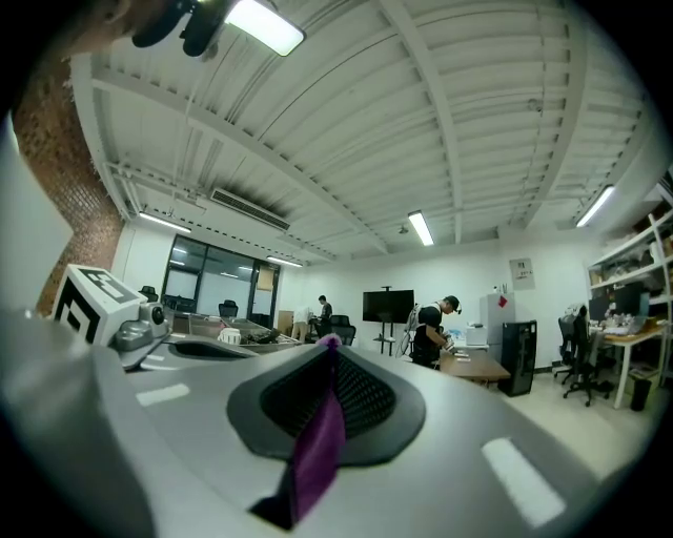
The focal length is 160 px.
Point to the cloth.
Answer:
[320,446]

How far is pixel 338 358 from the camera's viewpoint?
100 millimetres

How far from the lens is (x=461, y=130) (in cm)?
130.3

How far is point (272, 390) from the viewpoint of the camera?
0.187 feet

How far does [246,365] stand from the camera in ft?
0.226
